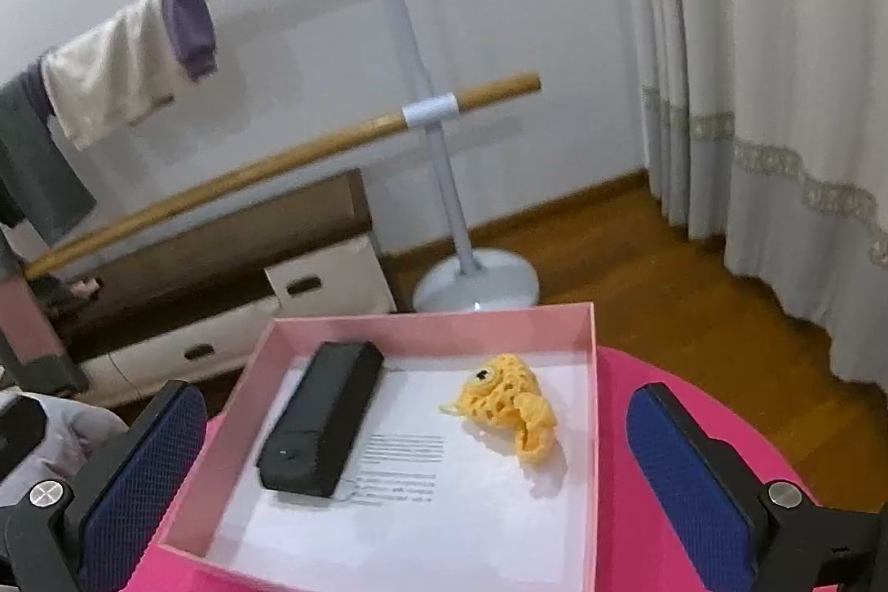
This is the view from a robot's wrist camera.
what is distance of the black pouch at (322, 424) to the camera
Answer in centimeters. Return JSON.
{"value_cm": 35.7}
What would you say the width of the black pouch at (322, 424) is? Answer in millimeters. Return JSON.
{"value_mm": 62}
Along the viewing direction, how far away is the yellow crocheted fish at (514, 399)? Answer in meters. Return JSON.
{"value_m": 0.329}
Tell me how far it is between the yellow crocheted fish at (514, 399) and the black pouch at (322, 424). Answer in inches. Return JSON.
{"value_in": 5.6}
